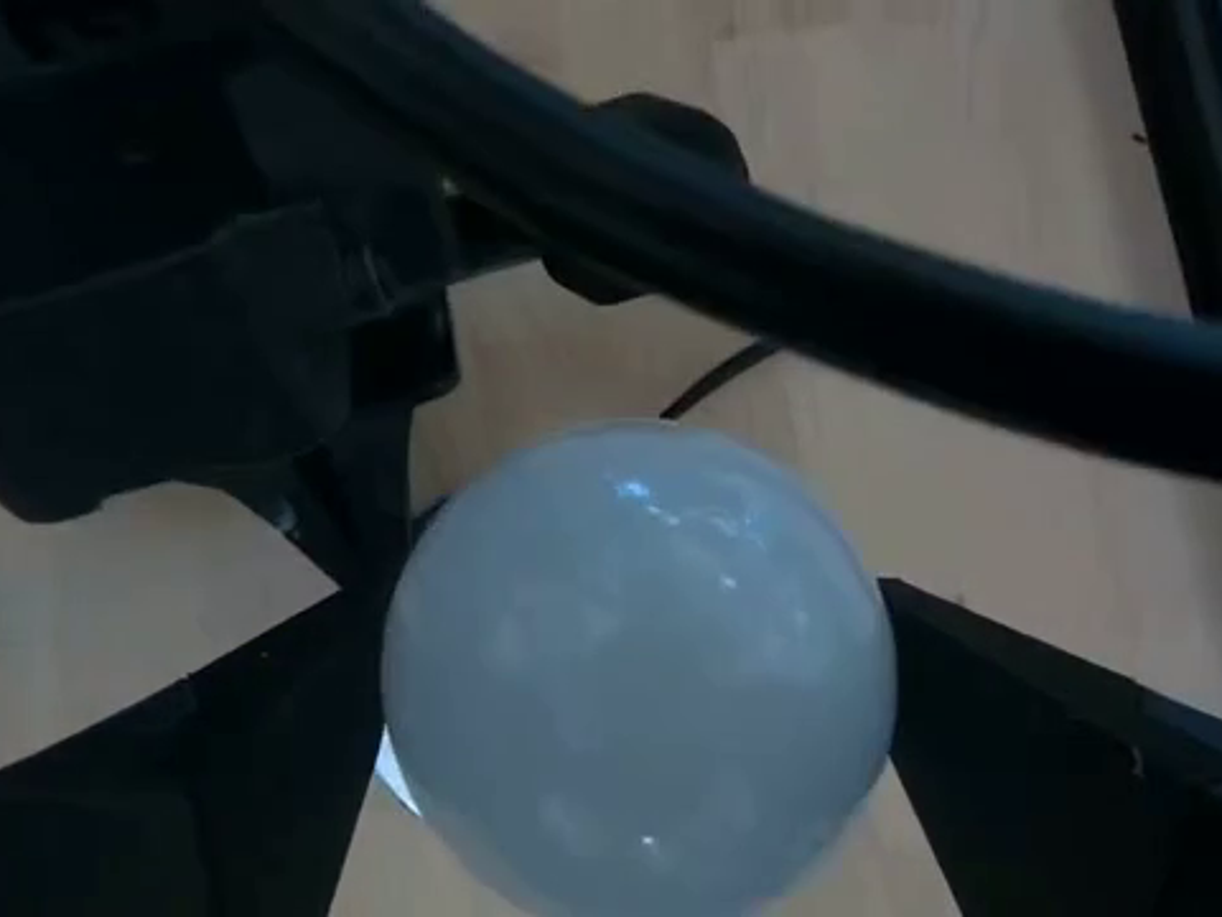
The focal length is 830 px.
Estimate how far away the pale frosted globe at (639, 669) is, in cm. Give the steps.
Actual size ≈ 5.7 cm
Edges: (385, 669), (892, 669)
Apparent size = 892 − 385 = 507 px
Depth = focal length × actual size / apparent size = 830 × 5.7 / 507 = 9.3 cm
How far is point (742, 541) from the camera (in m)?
0.090
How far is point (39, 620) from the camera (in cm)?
23.0
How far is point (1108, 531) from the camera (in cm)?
24.3
